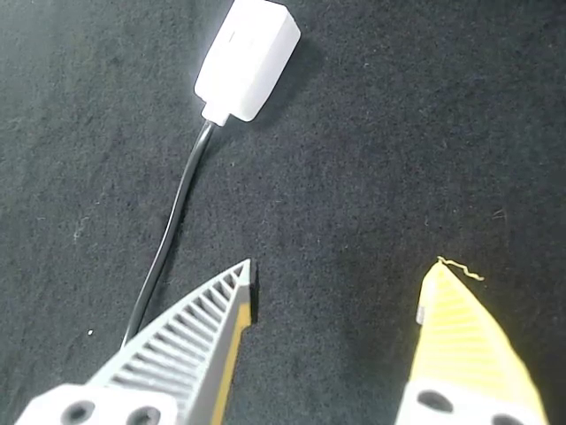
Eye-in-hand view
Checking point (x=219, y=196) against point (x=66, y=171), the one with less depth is point (x=219, y=196).
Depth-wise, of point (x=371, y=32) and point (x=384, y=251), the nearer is point (x=384, y=251).
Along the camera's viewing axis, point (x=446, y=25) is 171 mm out.
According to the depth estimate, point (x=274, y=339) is 161 mm from the camera.
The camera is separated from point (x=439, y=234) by 150 mm.
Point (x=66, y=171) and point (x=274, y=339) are 156 mm apart.
